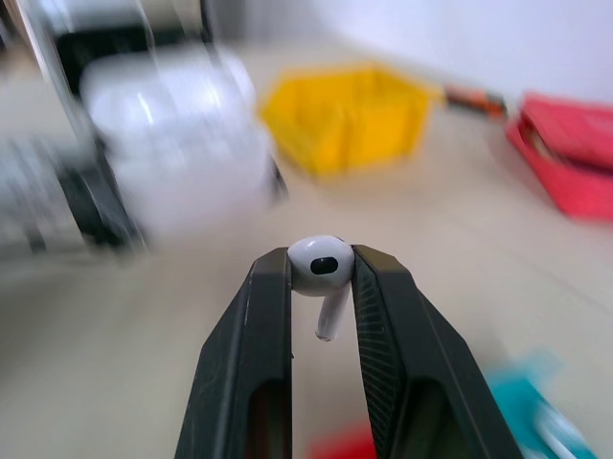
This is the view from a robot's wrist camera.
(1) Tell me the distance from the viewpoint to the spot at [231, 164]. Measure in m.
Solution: 0.121
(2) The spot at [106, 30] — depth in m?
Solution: 0.154
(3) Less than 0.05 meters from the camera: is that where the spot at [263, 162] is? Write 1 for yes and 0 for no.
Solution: 0
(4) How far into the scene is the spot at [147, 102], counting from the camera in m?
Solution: 0.113
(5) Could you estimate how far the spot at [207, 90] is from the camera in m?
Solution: 0.120
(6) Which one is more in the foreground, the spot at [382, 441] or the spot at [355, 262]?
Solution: spot at [382, 441]
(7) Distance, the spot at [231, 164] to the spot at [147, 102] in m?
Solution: 0.031
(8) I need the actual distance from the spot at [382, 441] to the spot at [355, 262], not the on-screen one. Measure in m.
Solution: 0.040
